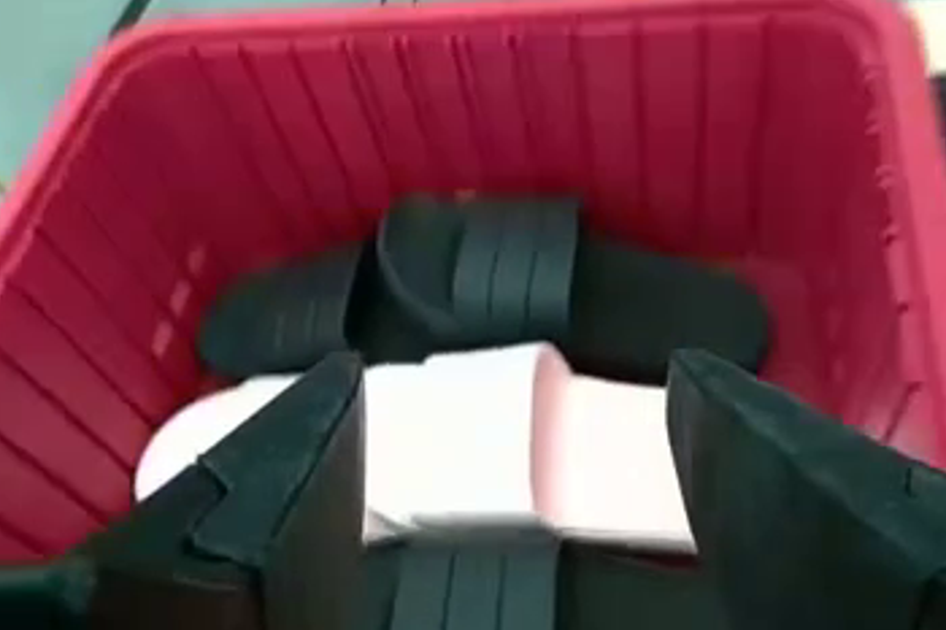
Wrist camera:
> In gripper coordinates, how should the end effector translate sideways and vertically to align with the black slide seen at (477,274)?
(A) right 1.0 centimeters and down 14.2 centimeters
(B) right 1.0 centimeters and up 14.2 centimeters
(A)
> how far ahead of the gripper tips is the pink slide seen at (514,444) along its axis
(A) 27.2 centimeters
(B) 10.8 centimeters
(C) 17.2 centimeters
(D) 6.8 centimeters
(A)
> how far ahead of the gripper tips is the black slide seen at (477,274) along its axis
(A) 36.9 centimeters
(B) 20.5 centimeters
(A)
